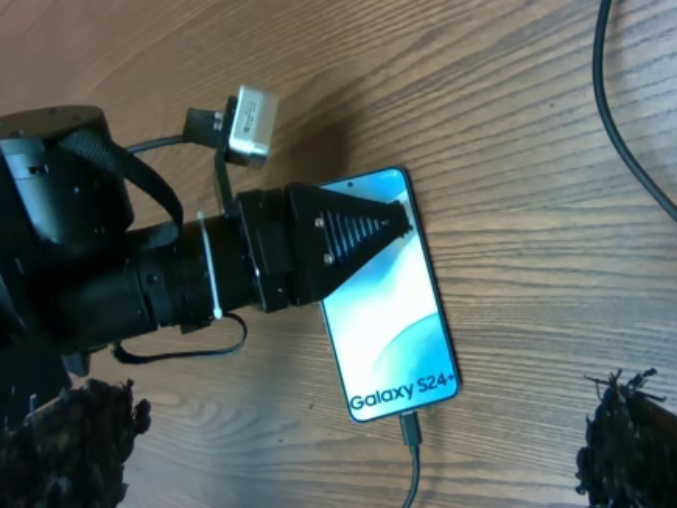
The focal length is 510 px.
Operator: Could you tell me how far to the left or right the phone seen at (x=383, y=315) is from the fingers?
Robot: 0.4 in right
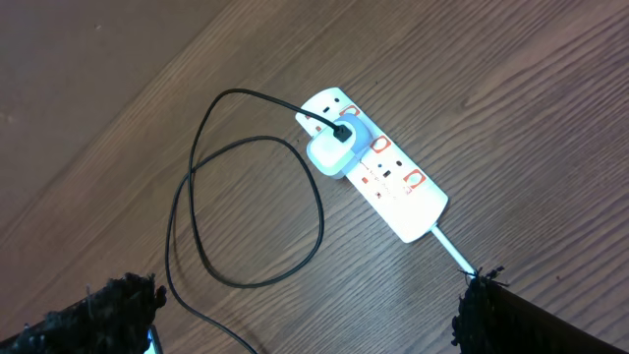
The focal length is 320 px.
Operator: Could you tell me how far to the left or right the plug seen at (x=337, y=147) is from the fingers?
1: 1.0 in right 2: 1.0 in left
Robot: 1
